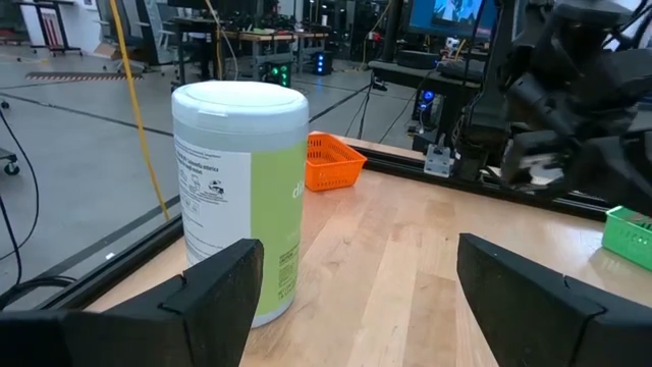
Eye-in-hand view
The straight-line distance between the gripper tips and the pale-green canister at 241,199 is 0.159 meters.
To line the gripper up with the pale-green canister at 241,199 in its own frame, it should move 0.076 meters left and 0.038 meters down.
